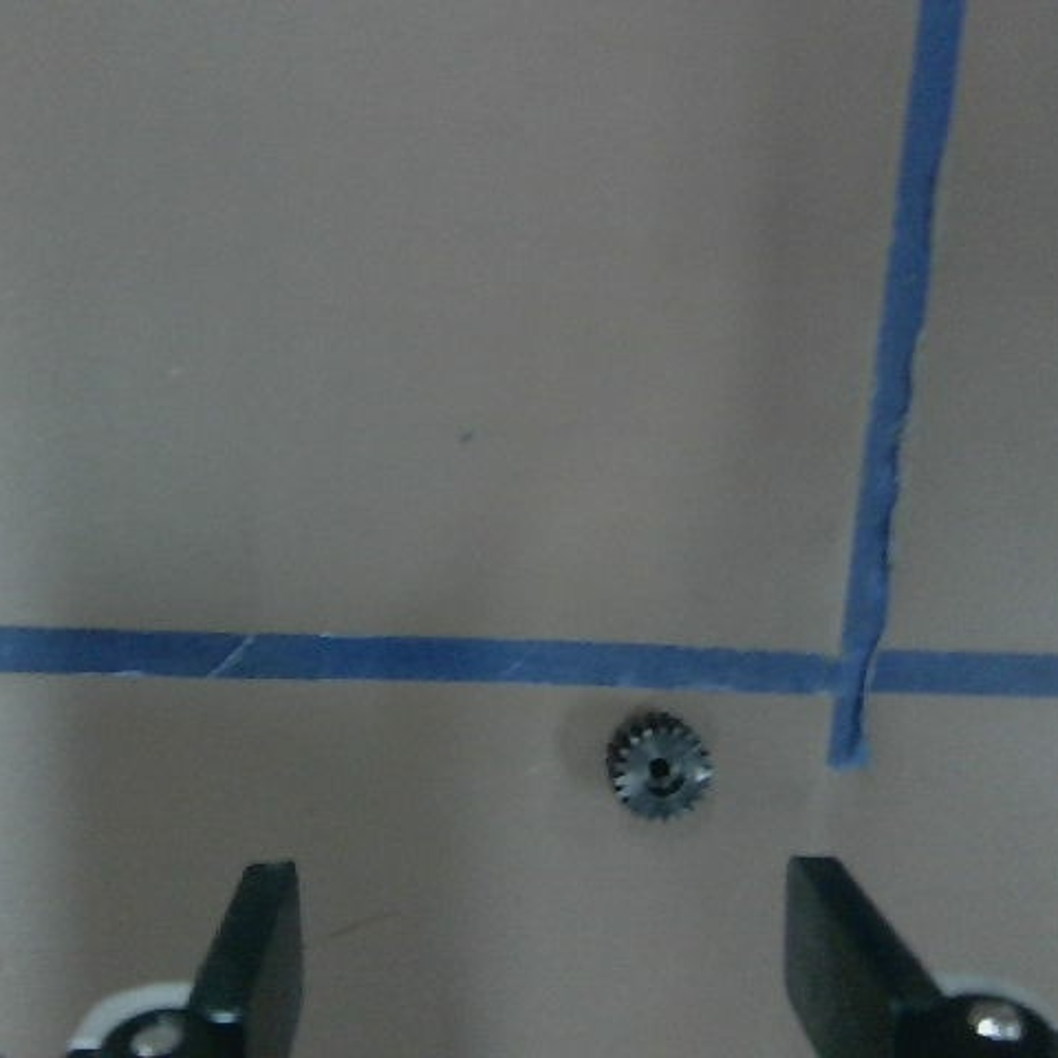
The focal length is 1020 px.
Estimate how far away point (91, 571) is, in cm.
21.9
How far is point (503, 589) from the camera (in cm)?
22.5
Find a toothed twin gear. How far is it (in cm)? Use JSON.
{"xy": [657, 759], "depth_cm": 22.7}
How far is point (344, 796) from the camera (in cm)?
22.8
